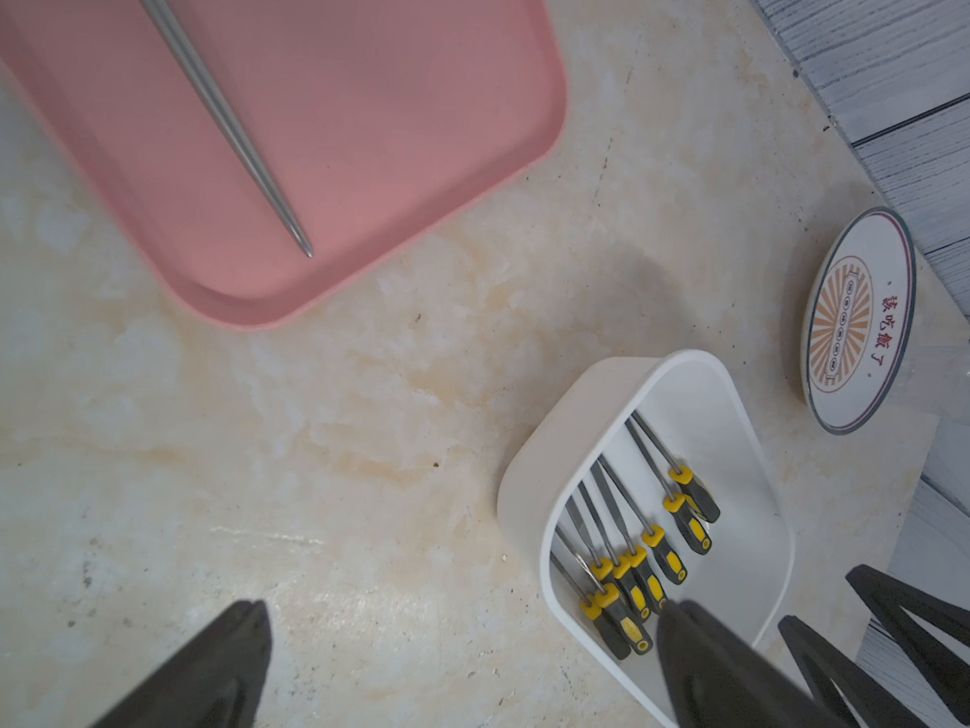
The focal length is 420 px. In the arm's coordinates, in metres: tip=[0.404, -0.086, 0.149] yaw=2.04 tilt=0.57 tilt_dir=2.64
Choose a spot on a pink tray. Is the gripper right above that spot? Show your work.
Pink tray: pixel (393, 85)
Where the gripper would land: (324, 436)
Error right in the picture ≈ 0.038 m
Error up in the picture ≈ 0.157 m
Picture right, in the arm's axes = (cos(yaw), sin(yaw)) = (cos(2.04), sin(2.04)) = (-0.452, 0.892)
Picture up, in the arm's axes = (-sin(yaw), cos(yaw)) = (-0.892, -0.452)
Move = error right × picture right + error up × picture up = 0.038 × (-0.452, 0.892) + 0.157 × (-0.892, -0.452) = (-0.157, -0.037) m
Target = tip + move = (0.404, -0.086) + (-0.157, -0.037) = (0.247, -0.123) m
Distance to move = √((-0.157)² + (-0.037)²) = 0.161 m
Lined up (within 0.02 m)? 0.161 ≥ 0.02, so no
